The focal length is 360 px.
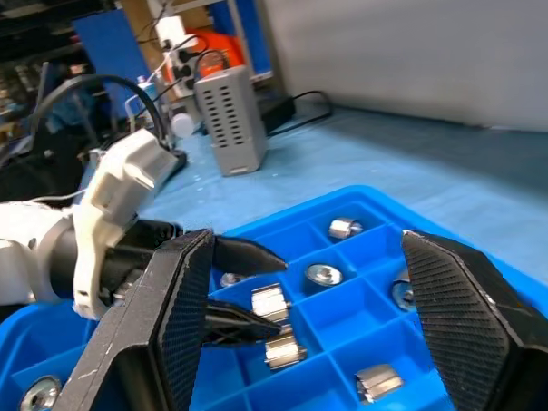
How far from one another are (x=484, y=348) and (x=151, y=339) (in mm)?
61

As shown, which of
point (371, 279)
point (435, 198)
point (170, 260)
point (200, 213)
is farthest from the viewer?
point (200, 213)

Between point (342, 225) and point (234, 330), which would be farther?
point (342, 225)

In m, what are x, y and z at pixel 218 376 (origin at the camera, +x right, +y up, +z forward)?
(-0.037, -0.114, 0.235)

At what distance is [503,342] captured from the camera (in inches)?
2.44

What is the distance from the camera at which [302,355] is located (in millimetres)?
235

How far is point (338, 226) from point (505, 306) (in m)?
0.284

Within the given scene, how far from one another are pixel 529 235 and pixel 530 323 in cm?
31.8

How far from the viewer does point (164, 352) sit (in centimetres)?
6.2

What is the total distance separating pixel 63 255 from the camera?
0.698 feet

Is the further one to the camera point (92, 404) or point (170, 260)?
point (170, 260)

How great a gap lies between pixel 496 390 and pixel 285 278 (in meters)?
0.245

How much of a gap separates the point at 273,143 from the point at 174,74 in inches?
13.51

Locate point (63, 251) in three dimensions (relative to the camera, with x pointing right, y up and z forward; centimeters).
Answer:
(-12.9, -2.8, 21.3)

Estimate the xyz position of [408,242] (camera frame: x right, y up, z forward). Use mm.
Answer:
(38, -11, 102)

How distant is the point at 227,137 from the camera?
63.4cm

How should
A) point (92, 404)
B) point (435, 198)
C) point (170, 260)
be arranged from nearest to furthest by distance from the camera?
1. point (92, 404)
2. point (170, 260)
3. point (435, 198)

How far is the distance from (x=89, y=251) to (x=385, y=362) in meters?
0.196

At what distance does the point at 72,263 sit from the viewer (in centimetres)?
21.1

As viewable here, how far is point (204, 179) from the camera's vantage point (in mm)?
680

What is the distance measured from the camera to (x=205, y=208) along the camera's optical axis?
55.8 cm

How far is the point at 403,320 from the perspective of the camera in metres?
0.232

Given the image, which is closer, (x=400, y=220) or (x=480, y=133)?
(x=400, y=220)
